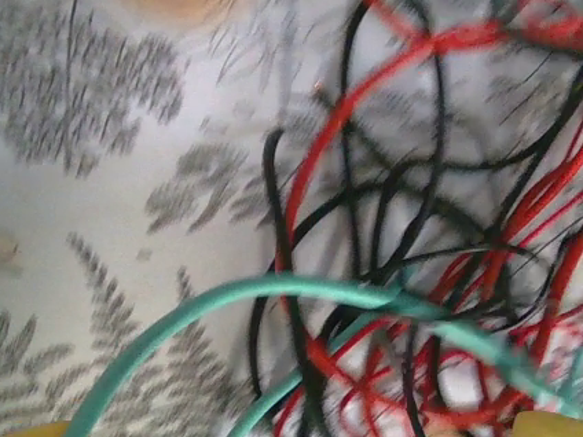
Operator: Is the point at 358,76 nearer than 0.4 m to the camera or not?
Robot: yes
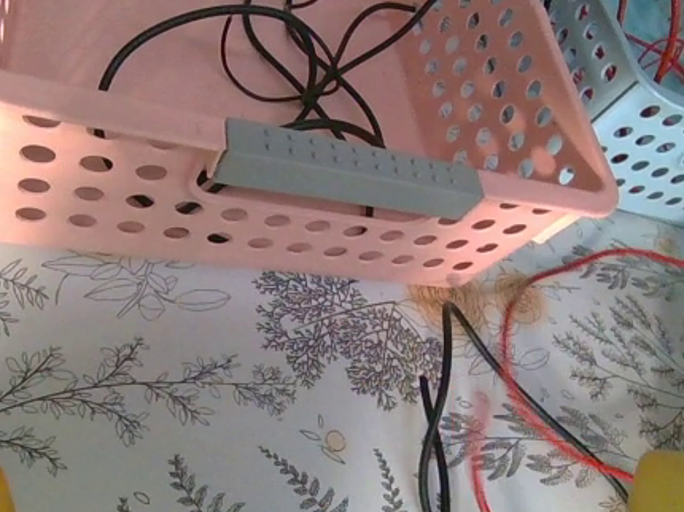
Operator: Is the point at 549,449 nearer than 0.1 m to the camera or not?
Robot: no
